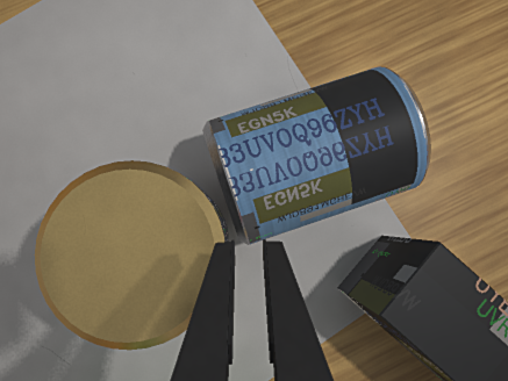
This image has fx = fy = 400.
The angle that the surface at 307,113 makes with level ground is 30 degrees.
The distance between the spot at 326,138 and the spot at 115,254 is 111 mm.
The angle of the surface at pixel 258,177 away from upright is 83 degrees.
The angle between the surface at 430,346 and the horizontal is 0 degrees.
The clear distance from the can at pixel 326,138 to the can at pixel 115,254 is 4 mm.
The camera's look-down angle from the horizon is 85 degrees.
